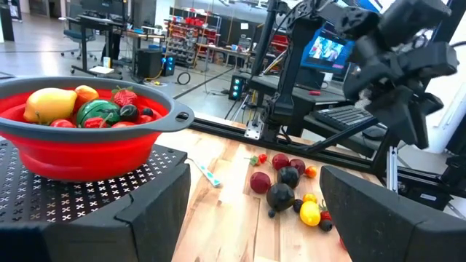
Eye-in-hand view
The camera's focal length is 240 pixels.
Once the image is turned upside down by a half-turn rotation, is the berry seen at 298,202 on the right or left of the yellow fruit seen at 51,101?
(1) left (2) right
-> (1) left
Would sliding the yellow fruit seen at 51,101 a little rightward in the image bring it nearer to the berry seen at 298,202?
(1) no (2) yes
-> (2) yes
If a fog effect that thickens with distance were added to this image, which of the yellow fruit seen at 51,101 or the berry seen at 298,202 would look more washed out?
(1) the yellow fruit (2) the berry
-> (2) the berry
